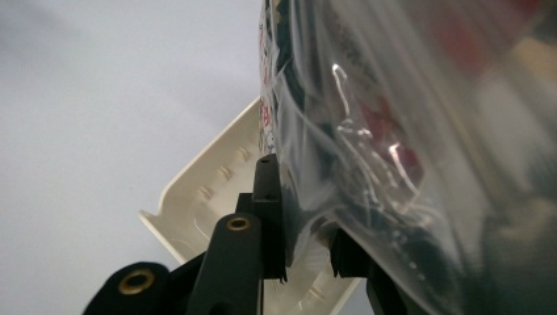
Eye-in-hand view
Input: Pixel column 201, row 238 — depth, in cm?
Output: 24.8
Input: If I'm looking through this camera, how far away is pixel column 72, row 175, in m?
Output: 0.279
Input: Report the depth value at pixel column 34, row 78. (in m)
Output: 0.329
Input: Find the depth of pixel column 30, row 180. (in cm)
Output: 27.8
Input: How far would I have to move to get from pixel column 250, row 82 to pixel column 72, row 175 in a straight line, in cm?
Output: 20.2
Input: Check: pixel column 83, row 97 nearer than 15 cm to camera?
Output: no
